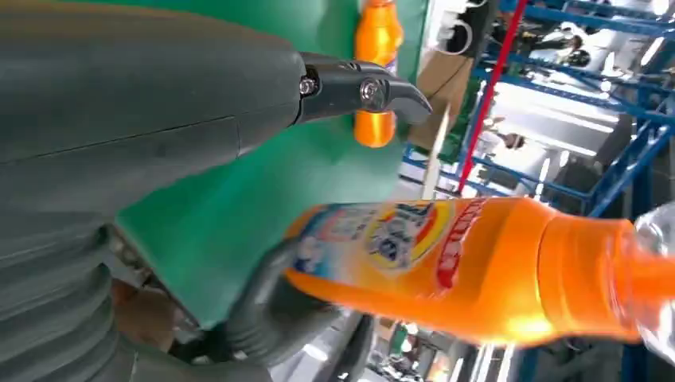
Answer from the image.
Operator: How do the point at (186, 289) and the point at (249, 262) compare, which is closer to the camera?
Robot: point at (186, 289)
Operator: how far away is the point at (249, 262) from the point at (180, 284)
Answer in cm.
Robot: 12
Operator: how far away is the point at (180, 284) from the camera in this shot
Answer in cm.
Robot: 37
